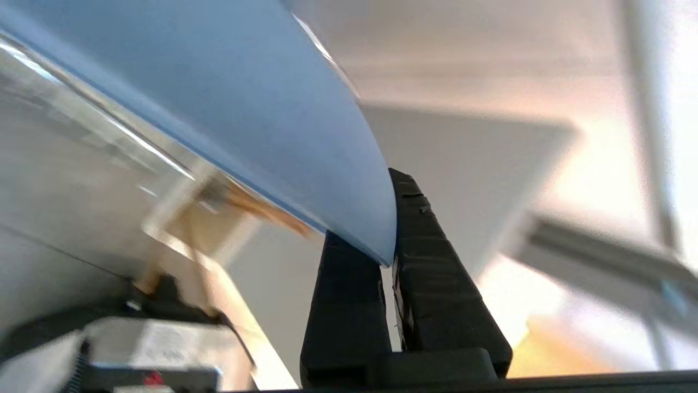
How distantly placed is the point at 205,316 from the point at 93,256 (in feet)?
1.039

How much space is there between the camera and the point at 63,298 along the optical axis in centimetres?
79.4

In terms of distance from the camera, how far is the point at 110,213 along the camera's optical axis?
0.799 meters

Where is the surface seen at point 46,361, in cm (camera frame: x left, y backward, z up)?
(50.8, -59.0, -27.0)

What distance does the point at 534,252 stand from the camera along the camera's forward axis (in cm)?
56.5

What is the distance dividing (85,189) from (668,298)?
1.018m

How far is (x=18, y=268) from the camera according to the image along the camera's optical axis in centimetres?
73.5

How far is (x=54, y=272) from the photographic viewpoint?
770mm

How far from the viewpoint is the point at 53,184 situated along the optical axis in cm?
72.6

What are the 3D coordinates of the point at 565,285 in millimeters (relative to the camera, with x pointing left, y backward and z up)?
(-312, -508, -122)

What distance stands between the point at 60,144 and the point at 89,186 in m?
0.099

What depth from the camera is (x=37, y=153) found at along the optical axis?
0.697m

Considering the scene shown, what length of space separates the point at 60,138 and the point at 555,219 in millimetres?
925

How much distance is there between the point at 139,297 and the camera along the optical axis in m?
0.700

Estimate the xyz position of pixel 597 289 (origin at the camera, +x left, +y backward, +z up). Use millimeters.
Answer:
(-337, -475, -120)

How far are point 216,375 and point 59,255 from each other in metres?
0.434

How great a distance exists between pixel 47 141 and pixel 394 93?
27.14 inches

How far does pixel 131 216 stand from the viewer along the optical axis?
0.824 meters
